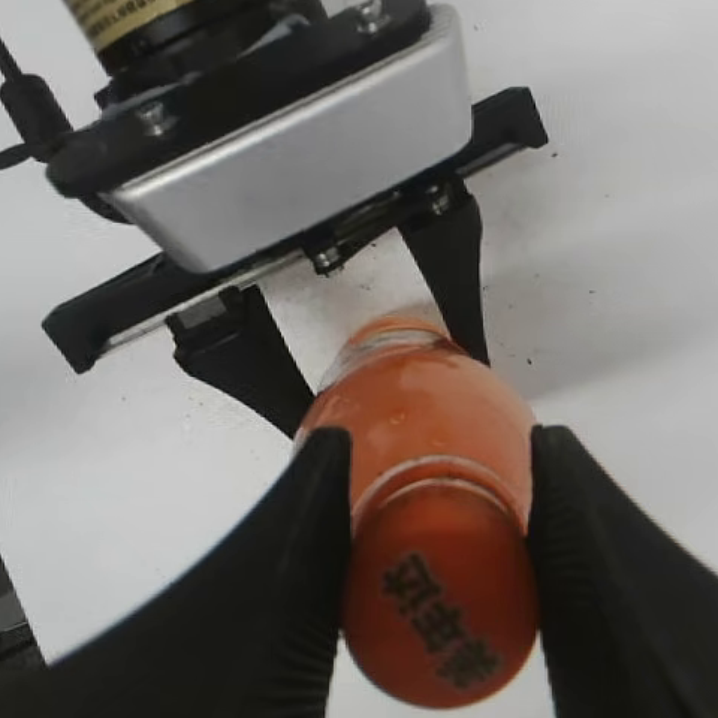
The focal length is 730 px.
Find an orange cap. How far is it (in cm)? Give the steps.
Position in the image: (442, 591)
Edges: (347, 582), (535, 604)
Size in the image = sqrt((535 - 347)^2 + (604 - 582)^2) = 189 px
Real size: about 2.7 cm
Distance from the camera = focal length * real size / size in the image = 730 * 2.7 / 189 = 10.4 cm
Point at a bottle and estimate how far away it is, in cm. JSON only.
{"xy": [439, 621], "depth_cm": 10.3}
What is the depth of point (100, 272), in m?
0.328
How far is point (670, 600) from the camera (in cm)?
7.2
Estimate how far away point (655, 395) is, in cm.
35.9
